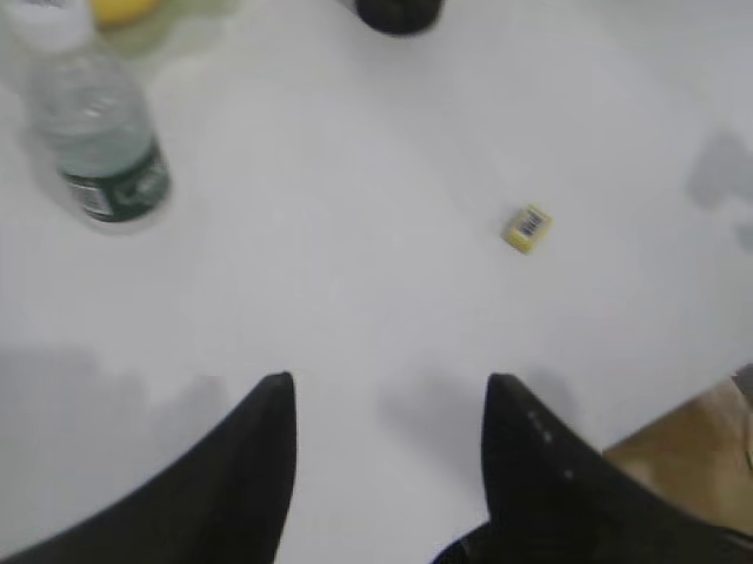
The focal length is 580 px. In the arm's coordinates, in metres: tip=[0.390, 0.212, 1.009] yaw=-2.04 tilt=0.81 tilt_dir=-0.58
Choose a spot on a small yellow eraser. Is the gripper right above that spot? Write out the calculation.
Small yellow eraser: pixel (530, 226)
Where the gripper would land: (333, 492)
Offset right in the picture: about 0.135 m
Offset up in the picture: about 0.179 m
Picture right, in the arm's axes = (cos(yaw), sin(yaw)) = (cos(-2.04), sin(-2.04)) = (-0.452, -0.892)
Picture up, in the arm's axes = (-sin(yaw), cos(yaw)) = (0.892, -0.452)
Move = offset right * picture right + offset up * picture up = 0.135 * (-0.452, -0.892) + 0.179 * (0.892, -0.452) = (0.099, -0.201) m
Target = tip + move = (0.390, 0.212) + (0.099, -0.201) = (0.489, 0.011) m
Length of the move = sqrt(0.099^2 + (-0.201)^2) = 0.224 m
Lined up (within 0.02 m)? 0.224 >= 0.02, so no
